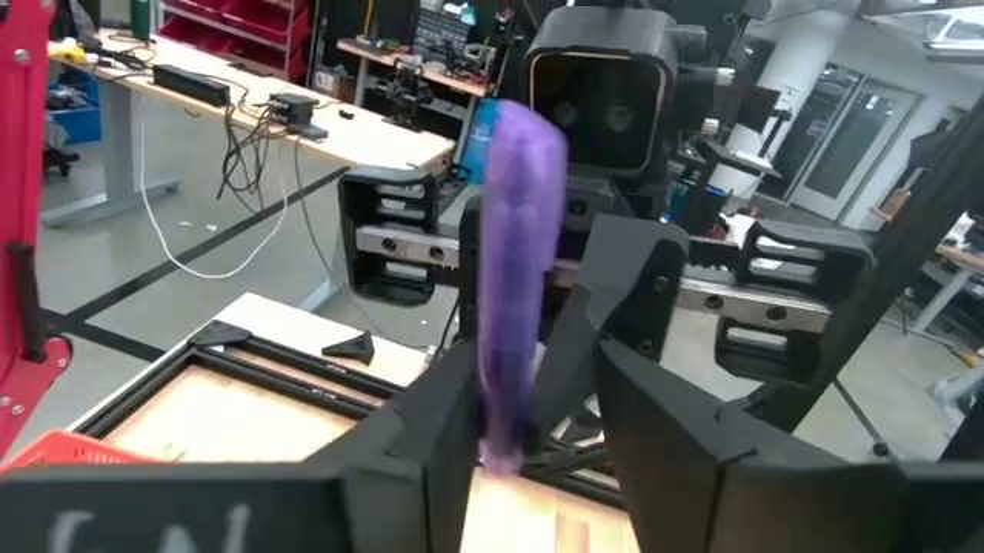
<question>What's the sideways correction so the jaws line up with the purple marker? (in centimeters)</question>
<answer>left: 0.5 cm</answer>
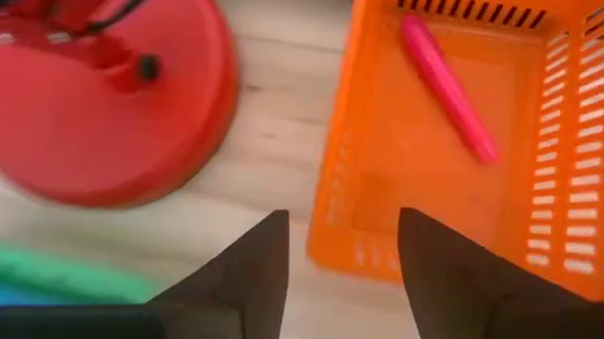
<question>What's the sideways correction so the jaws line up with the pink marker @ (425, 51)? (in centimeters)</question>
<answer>right: 5.1 cm</answer>
